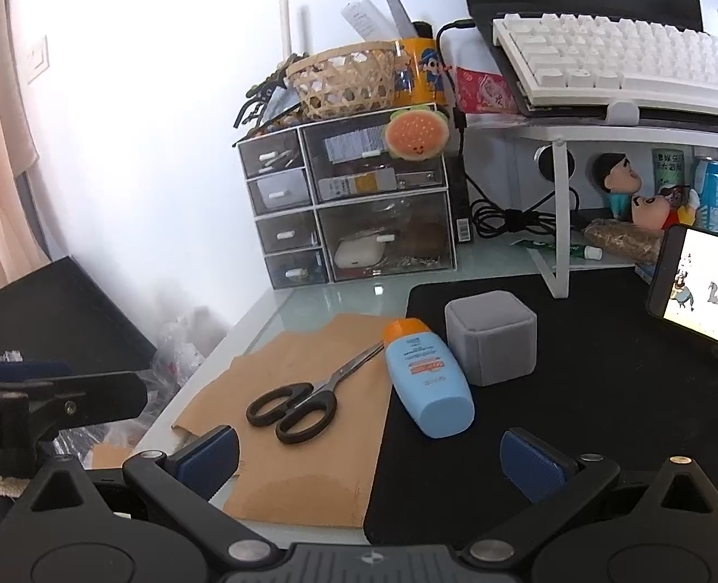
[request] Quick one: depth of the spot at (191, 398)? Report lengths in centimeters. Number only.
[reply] 30.9
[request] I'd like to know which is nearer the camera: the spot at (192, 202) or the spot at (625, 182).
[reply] spot at (625, 182)
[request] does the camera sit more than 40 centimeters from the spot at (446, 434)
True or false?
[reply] False
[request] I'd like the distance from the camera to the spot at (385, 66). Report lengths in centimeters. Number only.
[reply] 38.1
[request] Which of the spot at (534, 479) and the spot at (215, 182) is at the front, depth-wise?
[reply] spot at (534, 479)
